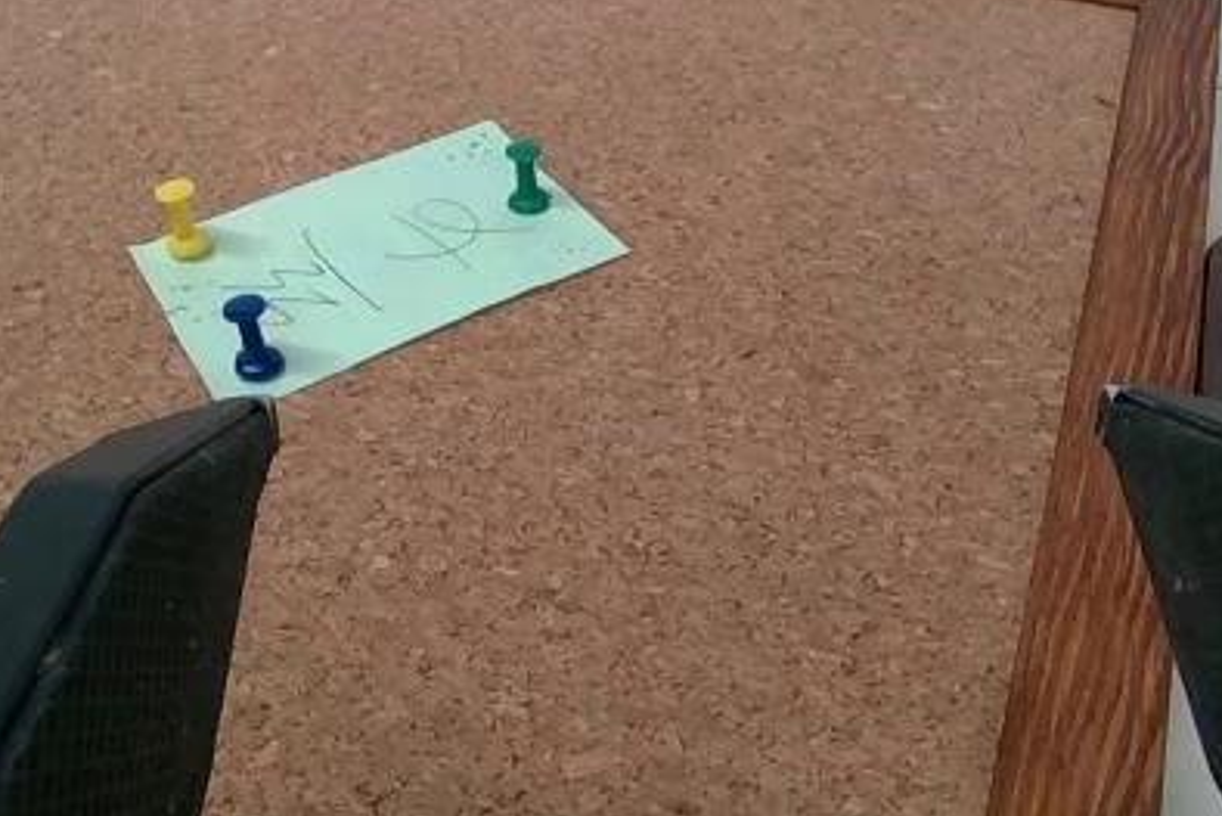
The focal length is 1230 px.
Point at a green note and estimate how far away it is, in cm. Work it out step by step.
Position in the image: (383, 259)
Edges: (173, 334), (564, 191)
Size in pixels = sqrt((564 - 173)^2 + (334 - 191)^2) = 416 px
Actual size ≈ 7.4 cm
Depth = focal length * actual size / size in pixels = 1230 * 7.4 / 416 = 21.9 cm
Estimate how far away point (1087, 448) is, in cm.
17.8
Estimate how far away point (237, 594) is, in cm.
9.2
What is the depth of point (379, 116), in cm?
25.0
